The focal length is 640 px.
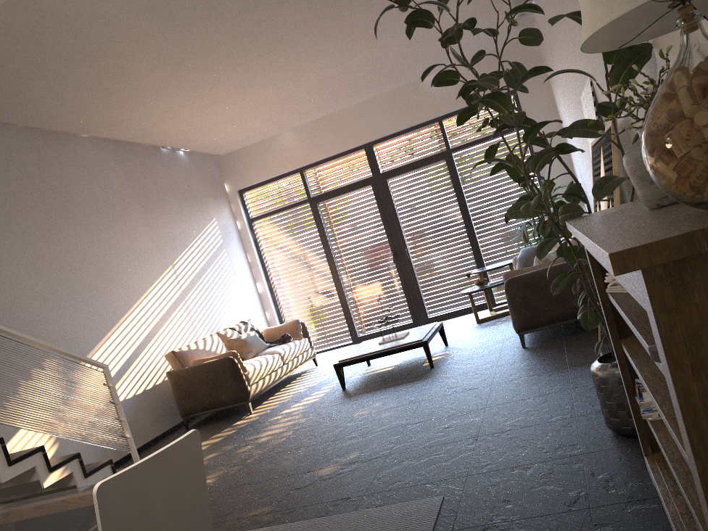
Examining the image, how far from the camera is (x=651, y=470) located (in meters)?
2.61

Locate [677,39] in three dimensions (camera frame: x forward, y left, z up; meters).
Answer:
(2.10, -1.04, 0.73)

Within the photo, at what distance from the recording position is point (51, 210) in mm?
6607

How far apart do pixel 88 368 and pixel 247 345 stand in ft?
10.5

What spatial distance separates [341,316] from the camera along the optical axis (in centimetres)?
1029

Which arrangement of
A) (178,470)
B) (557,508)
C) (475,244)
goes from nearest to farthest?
(178,470)
(557,508)
(475,244)

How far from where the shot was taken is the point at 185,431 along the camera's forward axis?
23.4ft

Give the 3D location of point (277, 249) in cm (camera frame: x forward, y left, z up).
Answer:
(1049, 124, 26)

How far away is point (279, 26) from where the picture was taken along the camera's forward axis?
5.74 m

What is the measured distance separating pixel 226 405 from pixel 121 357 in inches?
48.7

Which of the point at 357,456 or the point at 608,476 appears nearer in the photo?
the point at 608,476

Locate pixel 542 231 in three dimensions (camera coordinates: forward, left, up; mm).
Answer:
(3041, -889, 159)

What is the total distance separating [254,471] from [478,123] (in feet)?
21.1

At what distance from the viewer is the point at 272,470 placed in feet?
15.1

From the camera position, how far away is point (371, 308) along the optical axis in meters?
10.1

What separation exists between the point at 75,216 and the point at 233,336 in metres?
2.50

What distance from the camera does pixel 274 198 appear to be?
10.4 meters

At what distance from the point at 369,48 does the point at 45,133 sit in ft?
11.7

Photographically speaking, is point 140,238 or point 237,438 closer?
point 237,438

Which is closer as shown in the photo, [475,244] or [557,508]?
[557,508]

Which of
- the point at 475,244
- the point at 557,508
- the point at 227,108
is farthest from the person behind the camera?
the point at 475,244

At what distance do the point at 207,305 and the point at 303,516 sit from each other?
569 cm

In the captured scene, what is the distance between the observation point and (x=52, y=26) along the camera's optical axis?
452 centimetres
